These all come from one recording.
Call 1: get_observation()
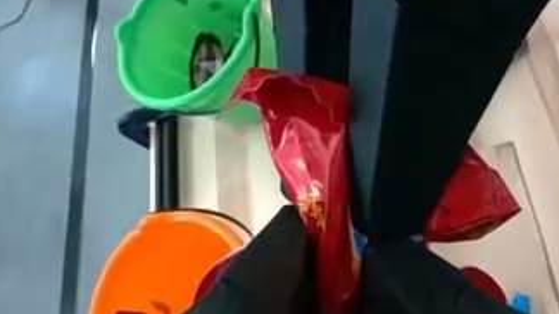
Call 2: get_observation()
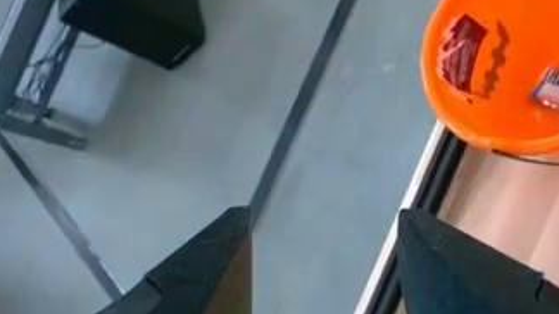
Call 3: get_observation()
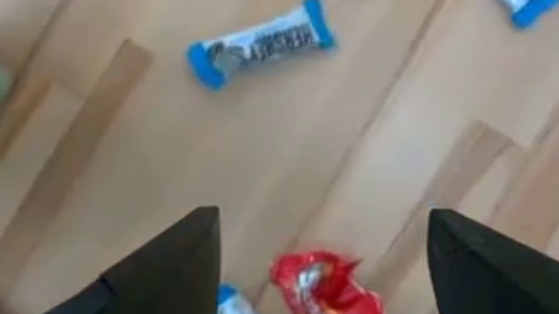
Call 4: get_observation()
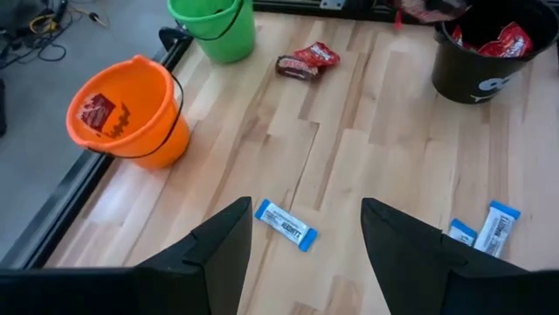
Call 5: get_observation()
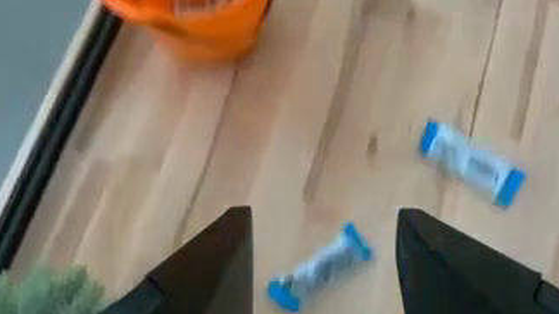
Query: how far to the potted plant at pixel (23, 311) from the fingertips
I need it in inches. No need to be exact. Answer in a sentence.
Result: From the fingertips, the distance to the potted plant at pixel (23, 311) comes to 13 inches.
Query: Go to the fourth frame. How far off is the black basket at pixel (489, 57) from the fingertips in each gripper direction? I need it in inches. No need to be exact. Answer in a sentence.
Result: Your fingertips get to the black basket at pixel (489, 57) if you move the hand 11 inches to the right, 2 inches up and 12 inches forward.
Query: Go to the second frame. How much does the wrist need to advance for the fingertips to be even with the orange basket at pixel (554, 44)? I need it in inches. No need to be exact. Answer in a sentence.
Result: The gripper's remaining advance to be level with the orange basket at pixel (554, 44) is 15 inches.
